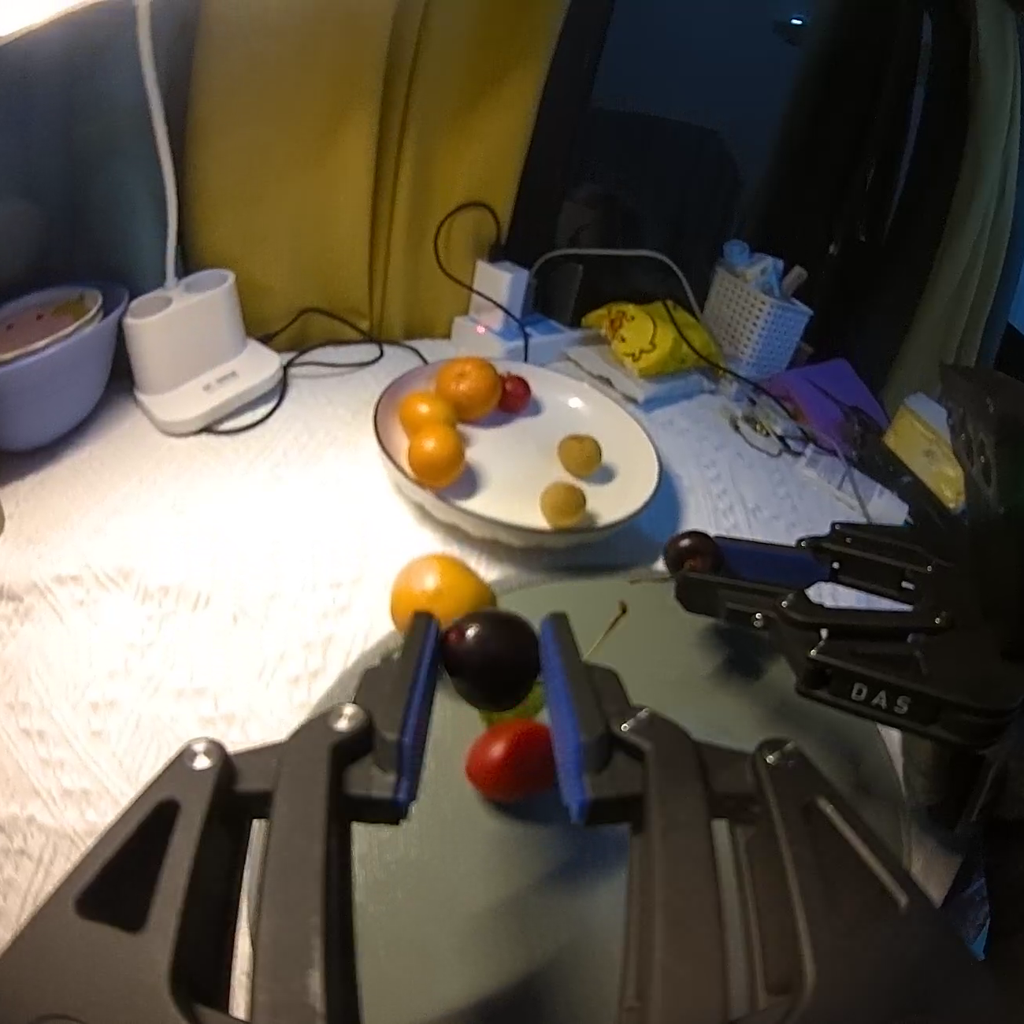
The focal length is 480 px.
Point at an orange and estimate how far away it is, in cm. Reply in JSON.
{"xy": [435, 584], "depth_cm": 17.6}
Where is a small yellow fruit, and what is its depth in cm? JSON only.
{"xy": [562, 502], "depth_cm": 25.5}
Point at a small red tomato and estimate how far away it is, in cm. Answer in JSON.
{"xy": [510, 766], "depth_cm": 14.4}
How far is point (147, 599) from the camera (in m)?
0.183
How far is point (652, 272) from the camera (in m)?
0.448
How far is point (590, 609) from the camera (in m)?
0.232
